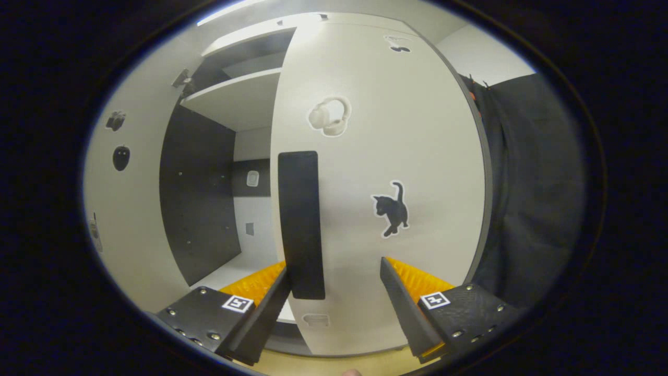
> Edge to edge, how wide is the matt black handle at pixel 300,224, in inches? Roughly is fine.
Somewhere near 1 in.
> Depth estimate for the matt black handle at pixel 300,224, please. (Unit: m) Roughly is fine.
Estimated at 0.12 m.
